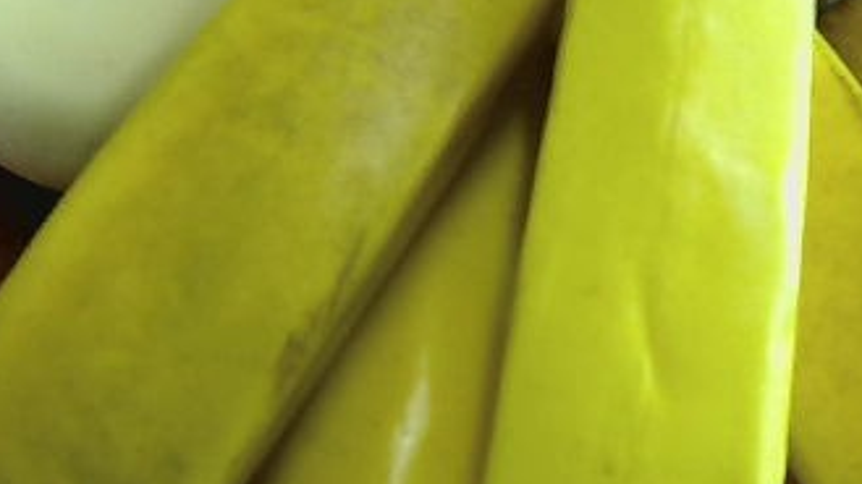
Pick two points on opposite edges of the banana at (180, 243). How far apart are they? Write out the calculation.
True span ≈ 4.1 cm
Edge pixels: (83, 178), (335, 346)
Span in pixels = √((335 − 83)² + (346 − 178)²) = 303 px
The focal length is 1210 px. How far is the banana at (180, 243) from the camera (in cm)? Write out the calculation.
Depth = focal length × true span ÷ span in pixels = 1210 × 4.1 ÷ 303 = 16.4 cm
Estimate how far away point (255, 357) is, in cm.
15.3
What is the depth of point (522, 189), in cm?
16.2
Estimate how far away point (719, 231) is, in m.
0.139
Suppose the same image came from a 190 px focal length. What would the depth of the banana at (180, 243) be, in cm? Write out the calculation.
Depth = focal length × true span ÷ span in pixels = 190 × 4.1 ÷ 303 = 2.6 cm
